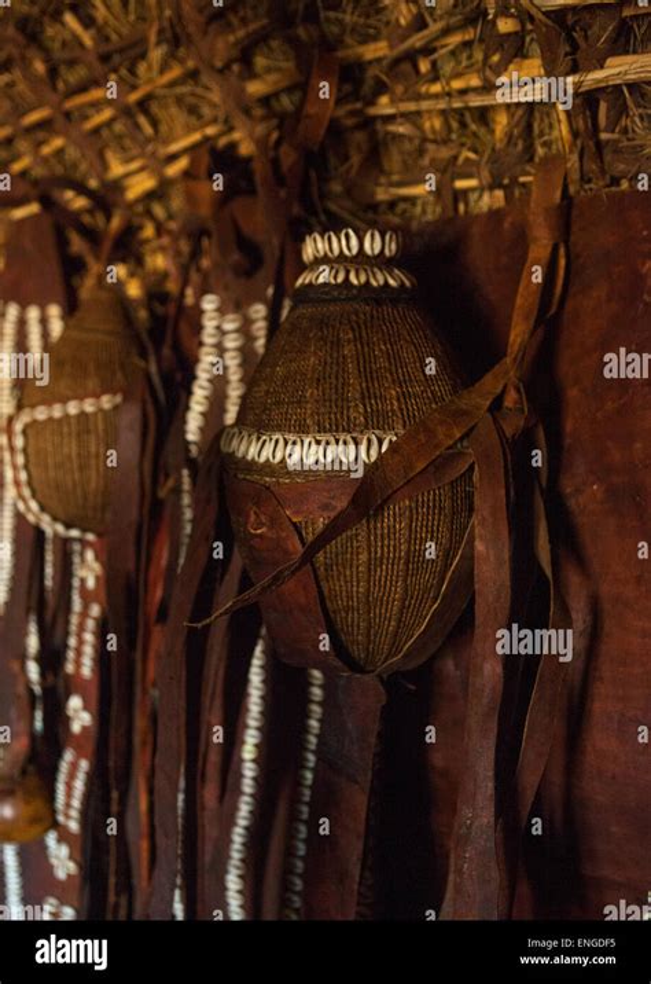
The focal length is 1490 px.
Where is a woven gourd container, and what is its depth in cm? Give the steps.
Location: (357, 415)
Endpoints: (328, 234), (386, 663)
Size in the image = sqrt((386 - 328)^2 + (663 - 234)^2) = 433 px
True size: about 26.2 cm
Depth = focal length * true size / size in the image = 1490 * 26.2 / 433 = 90.2 cm
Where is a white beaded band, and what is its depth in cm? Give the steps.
Location: (246, 782)
Endpoints: (235, 920), (263, 631)
Size in the image = sqrt((263 - 235)^2 + (920 - 631)^2) = 290 px
True size: about 20.6 cm
Depth = focal length * true size / size in the image = 1490 * 20.6 / 290 = 105.8 cm
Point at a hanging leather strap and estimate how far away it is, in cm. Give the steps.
Location: (482, 691)
Endpoints: (470, 914), (495, 423)
Size in the image = sqrt((495 - 470)^2 + (914 - 423)^2) = 492 px
True size: about 29.5 cm
Depth = focal length * true size / size in the image = 1490 * 29.5 / 492 = 89.3 cm
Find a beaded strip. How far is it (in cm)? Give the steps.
Location: (76, 716)
Endpoints: (62, 917), (89, 543)
Size in the image = sqrt((89 - 62)^2 + (917 - 543)^2) = 375 px
True size: about 31.2 cm
Depth = focal length * true size / size in the image = 1490 * 31.2 / 375 = 124.0 cm
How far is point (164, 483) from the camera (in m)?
1.12
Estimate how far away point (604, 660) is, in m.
0.95
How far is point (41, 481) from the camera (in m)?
1.13
